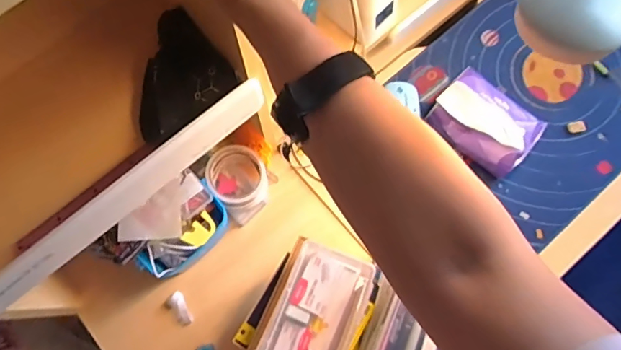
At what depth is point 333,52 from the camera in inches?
12.09

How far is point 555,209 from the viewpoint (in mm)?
757

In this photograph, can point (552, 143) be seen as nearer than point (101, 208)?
No

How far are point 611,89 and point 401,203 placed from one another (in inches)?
28.84

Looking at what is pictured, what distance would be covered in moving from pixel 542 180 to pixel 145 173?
0.624 metres

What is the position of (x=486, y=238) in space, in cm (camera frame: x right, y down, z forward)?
(9.3, 3.4, 24.9)

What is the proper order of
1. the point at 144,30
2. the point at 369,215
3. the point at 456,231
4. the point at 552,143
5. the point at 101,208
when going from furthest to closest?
the point at 552,143 → the point at 144,30 → the point at 101,208 → the point at 369,215 → the point at 456,231

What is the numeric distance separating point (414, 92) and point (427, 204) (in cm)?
54.6

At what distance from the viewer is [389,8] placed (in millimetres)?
670

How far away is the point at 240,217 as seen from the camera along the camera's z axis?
75.1 centimetres

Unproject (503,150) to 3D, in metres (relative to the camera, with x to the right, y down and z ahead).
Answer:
(0.290, -0.037, 0.707)

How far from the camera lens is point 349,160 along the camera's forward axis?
0.957 ft

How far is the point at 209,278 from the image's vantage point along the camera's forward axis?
0.741 meters

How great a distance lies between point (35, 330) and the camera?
0.840m

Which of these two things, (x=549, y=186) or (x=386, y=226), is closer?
(x=386, y=226)

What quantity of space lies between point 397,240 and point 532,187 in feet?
1.945

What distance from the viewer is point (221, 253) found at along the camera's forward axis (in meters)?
0.750

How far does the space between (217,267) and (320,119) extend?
0.507 m

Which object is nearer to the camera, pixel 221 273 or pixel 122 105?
pixel 122 105

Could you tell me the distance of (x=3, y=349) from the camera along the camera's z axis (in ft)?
2.715

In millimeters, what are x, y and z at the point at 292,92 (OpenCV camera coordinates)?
(-11, -51, 286)

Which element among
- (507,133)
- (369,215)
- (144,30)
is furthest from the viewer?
(507,133)

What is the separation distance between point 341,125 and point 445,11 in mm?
603
